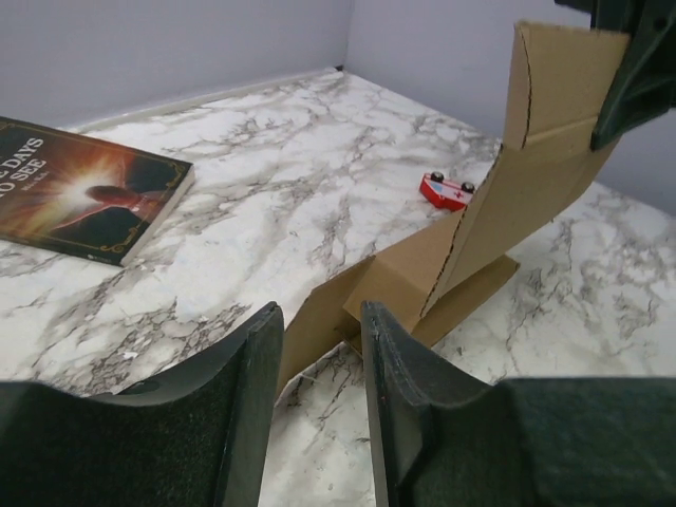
**Question:** If the image is split into two equal columns numbered 0 and 1 from the left, which holds the plain brown cardboard box near <547, 115>, column 1 or column 0?
**Answer:** column 1

**Question:** A hand reaching in from which edge of the photo is more likely to knock the book near <80, 195>, right or left?
**Answer:** left

